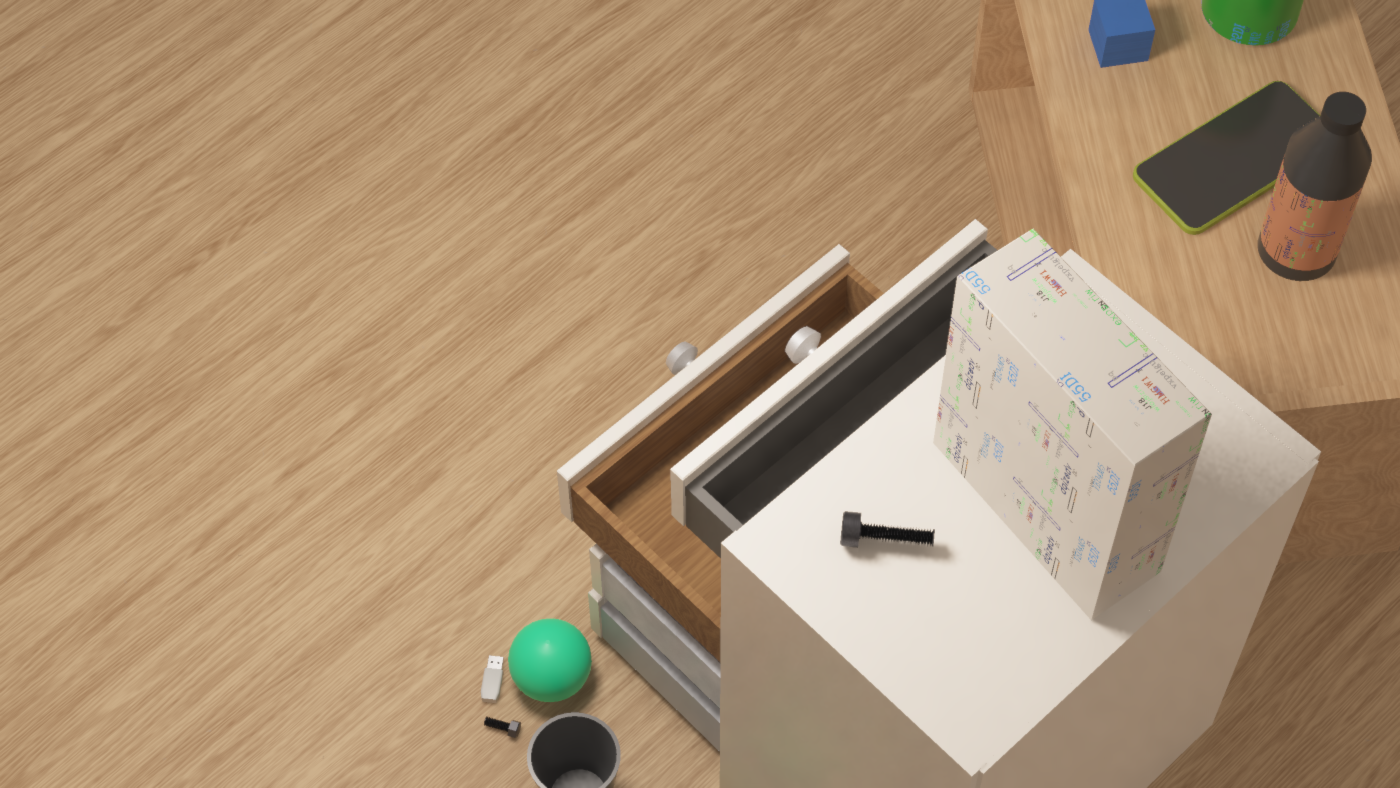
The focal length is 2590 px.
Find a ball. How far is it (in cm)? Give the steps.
Pixel: (549, 660)
Edge pixels: (508, 660), (591, 660)
Span in the image = 591 - 508 = 83 px
Physical span ≈ 6.5 cm
Depth = focal length · physical span / span in the image = 2590 · 6.5 / 83 = 202.8 cm
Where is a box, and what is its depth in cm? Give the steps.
Pixel: (1066, 423)
Edge pixels: (954, 296), (1171, 539)
Span in the image = √((1171 - 954)² + (539 - 296)²) = 326 px
Physical span ≈ 21.0 cm
Depth = focal length · physical span / span in the image = 2590 · 21.0 / 326 = 166.8 cm
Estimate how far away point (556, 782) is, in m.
2.05
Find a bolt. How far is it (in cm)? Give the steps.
Pixel: (878, 532)
Edge pixels: (841, 528), (933, 537)
Span in the image = √((933 - 841)² + (537 - 528)²) = 92 px
Physical span ≈ 5.9 cm
Depth = focal length · physical span / span in the image = 2590 · 5.9 / 92 = 166.1 cm
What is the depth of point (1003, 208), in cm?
231.6
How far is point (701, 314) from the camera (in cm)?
227.8
